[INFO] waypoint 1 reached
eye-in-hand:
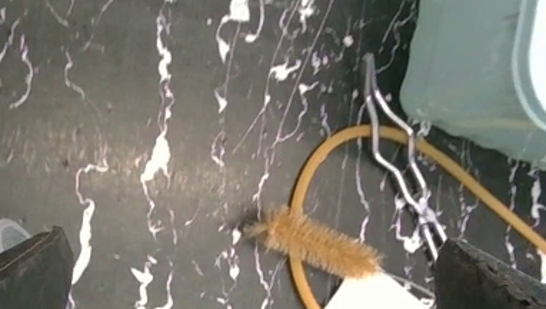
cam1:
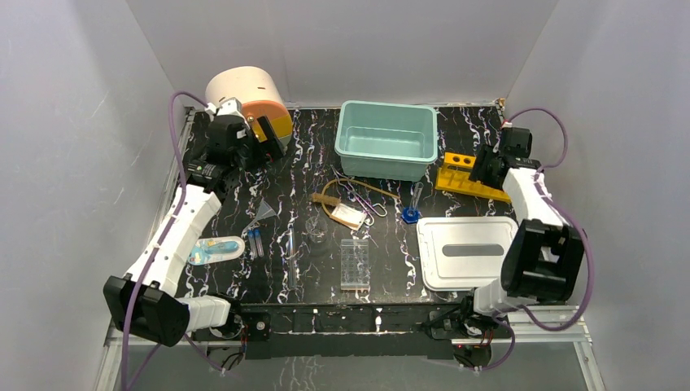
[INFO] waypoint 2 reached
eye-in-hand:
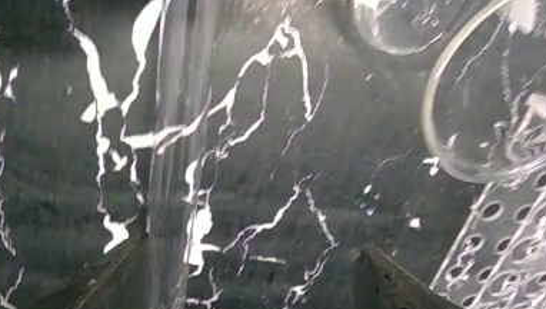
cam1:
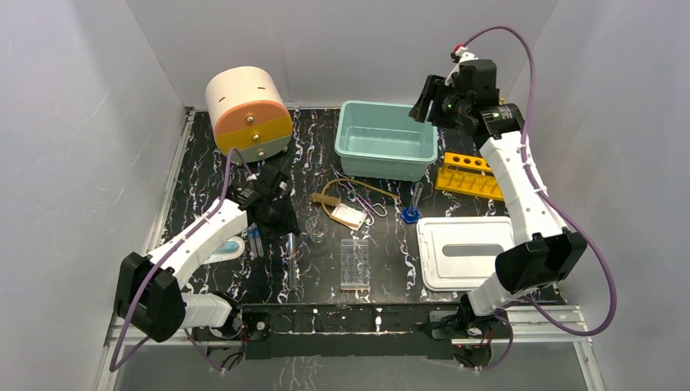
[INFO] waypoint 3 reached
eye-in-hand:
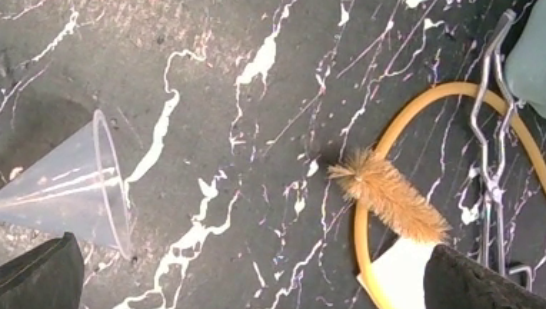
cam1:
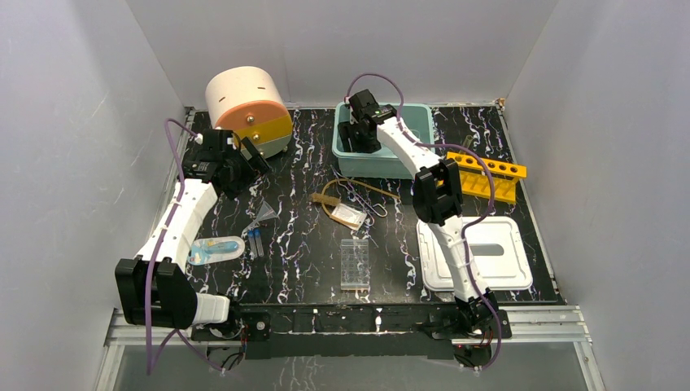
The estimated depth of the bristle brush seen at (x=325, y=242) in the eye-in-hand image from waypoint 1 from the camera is 384 millimetres.
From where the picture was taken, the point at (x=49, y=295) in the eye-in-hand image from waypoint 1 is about 135 millimetres away.
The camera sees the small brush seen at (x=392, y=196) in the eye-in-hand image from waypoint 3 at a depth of 342 millimetres.
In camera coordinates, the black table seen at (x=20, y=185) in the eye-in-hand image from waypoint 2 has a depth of 217 millimetres.
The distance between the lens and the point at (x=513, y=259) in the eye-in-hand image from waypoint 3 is 447 millimetres.
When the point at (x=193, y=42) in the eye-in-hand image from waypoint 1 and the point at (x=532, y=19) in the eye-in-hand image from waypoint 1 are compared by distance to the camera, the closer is the point at (x=532, y=19) in the eye-in-hand image from waypoint 1.
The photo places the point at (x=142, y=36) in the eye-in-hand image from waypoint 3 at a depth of 281 millimetres.
